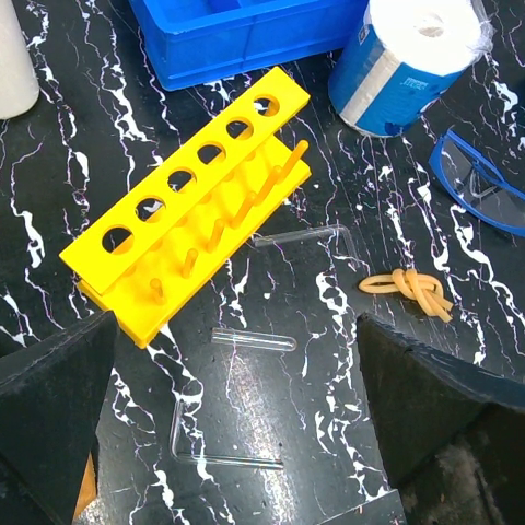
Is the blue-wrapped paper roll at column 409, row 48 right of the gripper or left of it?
right
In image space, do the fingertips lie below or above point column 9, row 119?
below
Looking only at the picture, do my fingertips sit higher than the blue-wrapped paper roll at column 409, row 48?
no
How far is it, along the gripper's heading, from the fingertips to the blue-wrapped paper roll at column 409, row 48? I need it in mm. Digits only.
296
